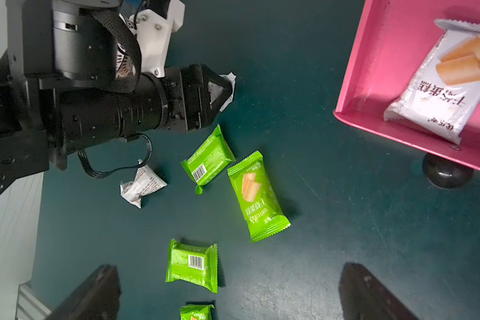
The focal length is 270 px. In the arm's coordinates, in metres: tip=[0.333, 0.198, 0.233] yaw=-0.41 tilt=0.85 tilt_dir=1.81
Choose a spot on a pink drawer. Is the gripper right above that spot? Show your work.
Pink drawer: at (371, 16)
Going straight down, the gripper lands at: (349, 218)
Error right in the picture ≈ 0.041 m
Error up in the picture ≈ 0.154 m
Picture right, in the arm's axes = (cos(yaw), sin(yaw)) = (cos(-0.41), sin(-0.41)) = (0.917, -0.399)
Picture up, in the arm's axes = (-sin(yaw), cos(yaw)) = (0.399, 0.917)
Move = error right * picture right + error up * picture up = 0.041 * (0.917, -0.399) + 0.154 * (0.399, 0.917) = (0.099, 0.125) m
New position = tip + move = (0.333, 0.198) + (0.099, 0.125) = (0.432, 0.323) m
Distance to move = sqrt(0.099^2 + 0.125^2) = 0.159 m
Lined up (within 0.02 m)? 0.159 >= 0.02, so no
